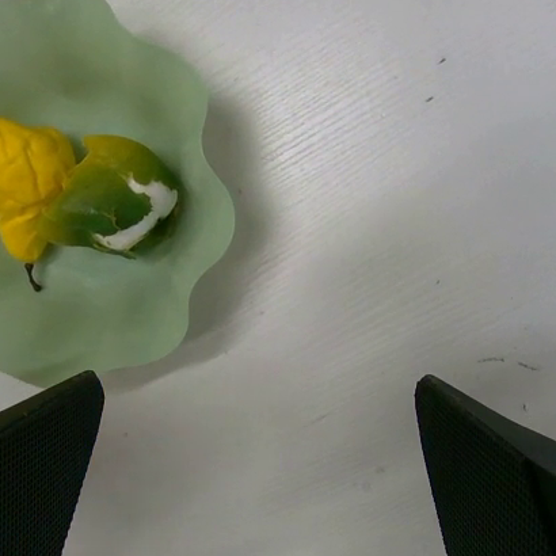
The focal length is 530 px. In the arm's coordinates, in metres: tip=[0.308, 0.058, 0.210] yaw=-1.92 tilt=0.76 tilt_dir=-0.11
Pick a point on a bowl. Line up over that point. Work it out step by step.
Bowl: pixel (52, 60)
Going straight down, the gripper lands at: (337, 306)
Gap right in the image ≈ -0.171 m
Gap up in the image ≈ 0.147 m
Image right, in the arm's axes = (cos(yaw), sin(yaw)) = (cos(-1.92), sin(-1.92)) = (-0.342, -0.940)
Image up, in the arm's axes = (-sin(yaw), cos(yaw)) = (0.940, -0.342)
Move = gap right × image right + gap up × image up = -0.171 × (-0.342, -0.940) + 0.147 × (0.940, -0.342) = (0.197, 0.110) m
Goal = tip + move = (0.308, 0.058) + (0.197, 0.110) = (0.505, 0.168) m
Length of the move = √(0.197² + 0.110²) = 0.226 m
Lined up already (within 0.02 m)? 0.226 ≥ 0.02, so no
